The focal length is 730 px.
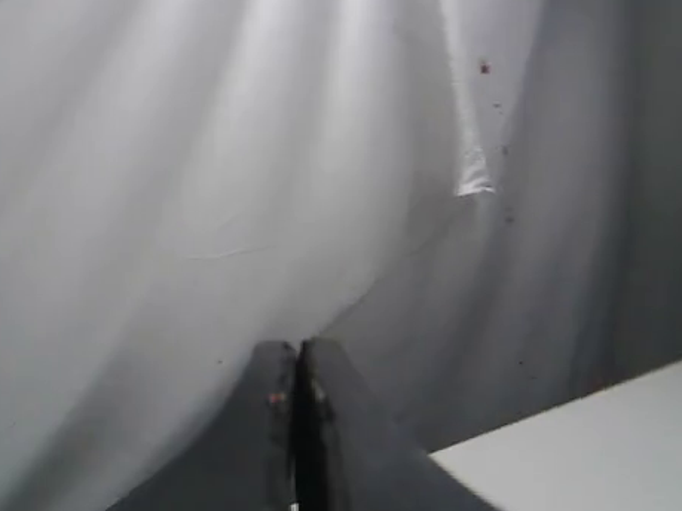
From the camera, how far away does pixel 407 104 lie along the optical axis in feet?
3.459

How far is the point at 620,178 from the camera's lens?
127.3 centimetres

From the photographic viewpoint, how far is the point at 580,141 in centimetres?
121.6

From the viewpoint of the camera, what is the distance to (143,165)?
2.968ft

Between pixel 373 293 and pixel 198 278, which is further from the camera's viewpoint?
pixel 373 293

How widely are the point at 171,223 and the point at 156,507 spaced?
0.898 meters

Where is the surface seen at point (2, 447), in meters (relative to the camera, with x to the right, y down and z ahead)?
(-0.429, 0.244, 0.918)

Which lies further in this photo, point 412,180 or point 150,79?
point 412,180

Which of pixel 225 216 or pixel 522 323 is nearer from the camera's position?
pixel 225 216

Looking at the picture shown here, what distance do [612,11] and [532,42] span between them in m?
0.159

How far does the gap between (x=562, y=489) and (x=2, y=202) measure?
0.703m

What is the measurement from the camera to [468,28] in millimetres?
1068

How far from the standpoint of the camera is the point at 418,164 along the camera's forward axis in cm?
108.8

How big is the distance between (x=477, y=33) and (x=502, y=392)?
597 mm

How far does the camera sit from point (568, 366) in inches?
52.87

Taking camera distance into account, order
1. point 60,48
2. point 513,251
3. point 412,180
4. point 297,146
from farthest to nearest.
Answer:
point 513,251
point 412,180
point 297,146
point 60,48

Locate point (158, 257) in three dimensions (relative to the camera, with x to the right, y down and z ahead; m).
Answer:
(-0.239, 0.003, 0.944)

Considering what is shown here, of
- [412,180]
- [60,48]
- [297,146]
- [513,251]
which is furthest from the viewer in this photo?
[513,251]

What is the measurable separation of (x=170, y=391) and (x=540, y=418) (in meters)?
0.483

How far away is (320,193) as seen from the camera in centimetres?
102.7

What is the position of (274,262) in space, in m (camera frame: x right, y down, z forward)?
(-0.094, 0.009, 1.023)

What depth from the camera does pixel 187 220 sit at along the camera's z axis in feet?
3.116

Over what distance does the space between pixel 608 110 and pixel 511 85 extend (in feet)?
0.660
